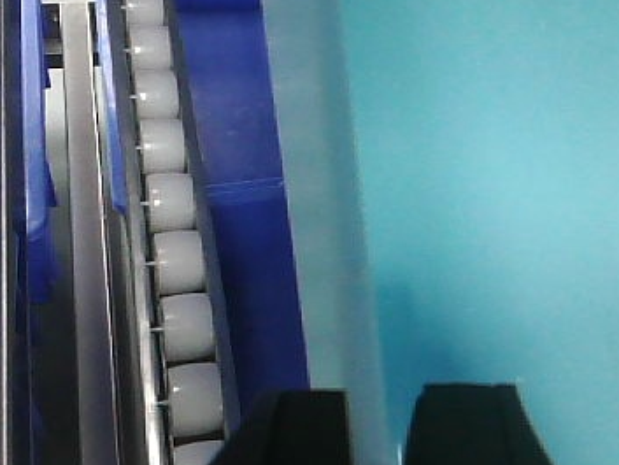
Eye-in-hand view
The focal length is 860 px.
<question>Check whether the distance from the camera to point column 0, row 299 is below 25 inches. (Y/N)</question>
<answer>Y.</answer>
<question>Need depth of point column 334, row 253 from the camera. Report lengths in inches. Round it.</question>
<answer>Close to 6 inches.</answer>
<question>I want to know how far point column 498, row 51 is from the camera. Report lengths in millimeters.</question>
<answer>Approximately 224 millimeters.</answer>
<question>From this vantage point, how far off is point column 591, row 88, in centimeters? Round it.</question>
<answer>Maybe 22 centimeters.</answer>
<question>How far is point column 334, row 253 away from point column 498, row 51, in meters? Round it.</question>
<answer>That's roughly 0.10 meters.</answer>
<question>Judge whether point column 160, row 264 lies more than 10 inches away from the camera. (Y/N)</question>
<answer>Y.</answer>
